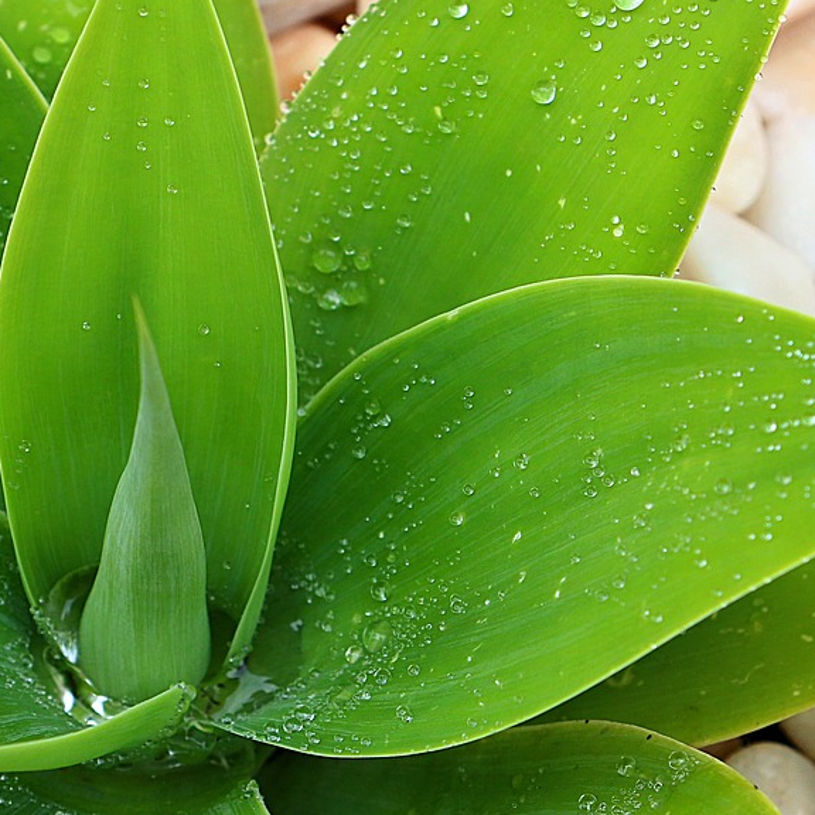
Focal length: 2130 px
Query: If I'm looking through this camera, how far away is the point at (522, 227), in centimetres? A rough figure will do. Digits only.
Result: 38
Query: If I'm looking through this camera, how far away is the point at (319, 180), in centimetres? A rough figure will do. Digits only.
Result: 40
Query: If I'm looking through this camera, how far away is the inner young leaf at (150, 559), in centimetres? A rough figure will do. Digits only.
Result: 34
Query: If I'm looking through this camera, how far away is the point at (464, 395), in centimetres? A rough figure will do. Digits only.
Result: 35
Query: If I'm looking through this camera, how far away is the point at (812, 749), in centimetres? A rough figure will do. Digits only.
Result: 44
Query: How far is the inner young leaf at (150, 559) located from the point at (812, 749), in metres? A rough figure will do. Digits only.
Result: 0.18
